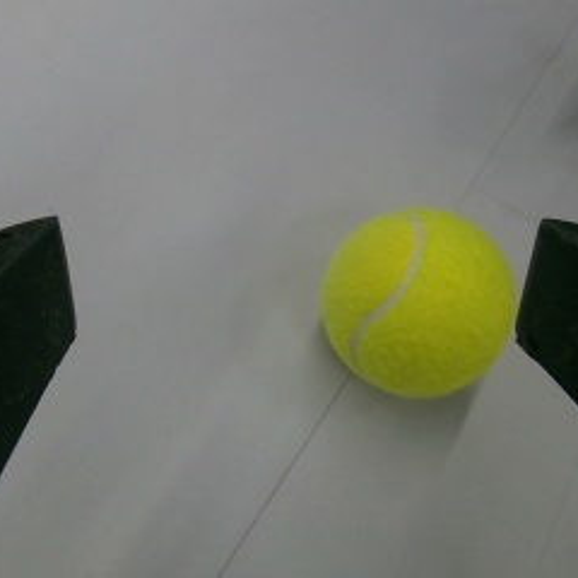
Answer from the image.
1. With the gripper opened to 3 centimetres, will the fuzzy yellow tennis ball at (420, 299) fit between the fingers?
no
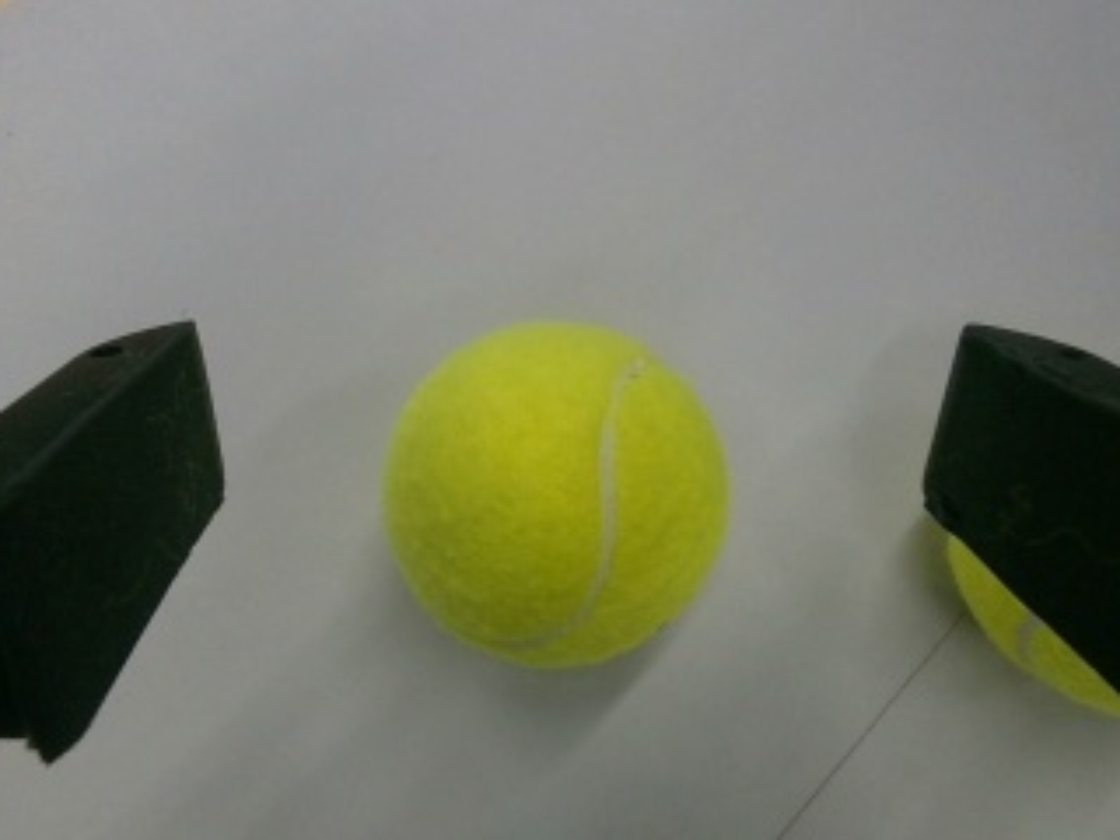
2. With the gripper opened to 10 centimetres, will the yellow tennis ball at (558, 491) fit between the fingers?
yes
